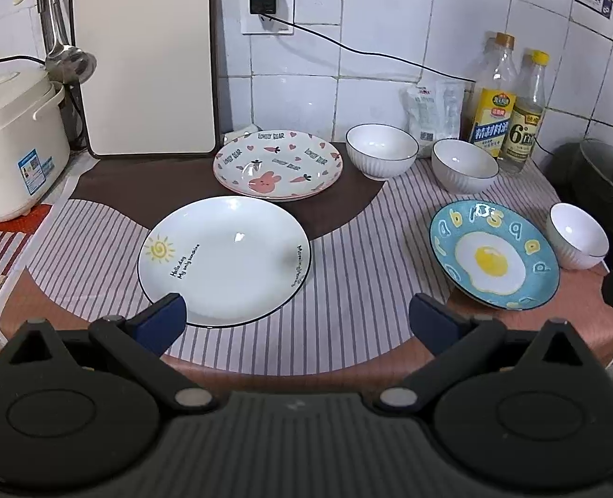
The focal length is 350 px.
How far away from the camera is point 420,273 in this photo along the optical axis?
1.392 ft

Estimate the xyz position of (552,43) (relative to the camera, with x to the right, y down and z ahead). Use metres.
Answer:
(0.488, -0.381, 0.461)

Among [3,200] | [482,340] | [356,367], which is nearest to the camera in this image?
[482,340]

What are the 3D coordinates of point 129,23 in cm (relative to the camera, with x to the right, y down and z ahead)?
(-29.0, -36.5, 43.0)

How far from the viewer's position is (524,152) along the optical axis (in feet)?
1.869

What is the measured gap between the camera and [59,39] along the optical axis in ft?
1.365

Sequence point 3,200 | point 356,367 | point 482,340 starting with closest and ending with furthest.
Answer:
point 482,340, point 356,367, point 3,200

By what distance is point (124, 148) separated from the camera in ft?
1.870

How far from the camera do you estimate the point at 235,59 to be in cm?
52.7

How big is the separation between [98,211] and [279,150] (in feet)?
1.070

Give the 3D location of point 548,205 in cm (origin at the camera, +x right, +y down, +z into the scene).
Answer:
(45.7, -6.9, 53.9)

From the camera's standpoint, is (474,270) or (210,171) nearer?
(474,270)

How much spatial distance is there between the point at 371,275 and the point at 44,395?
39.2cm

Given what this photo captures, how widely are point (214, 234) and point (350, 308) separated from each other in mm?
198

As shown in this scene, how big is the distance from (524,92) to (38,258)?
862 mm

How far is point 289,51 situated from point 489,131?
38.3 centimetres

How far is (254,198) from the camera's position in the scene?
46.1cm

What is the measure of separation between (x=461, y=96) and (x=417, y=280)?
381 mm

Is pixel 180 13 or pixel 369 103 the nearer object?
pixel 180 13

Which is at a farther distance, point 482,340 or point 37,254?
point 37,254

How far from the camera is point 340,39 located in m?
0.503

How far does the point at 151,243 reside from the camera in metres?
0.405

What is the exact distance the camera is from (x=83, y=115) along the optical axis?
525 mm
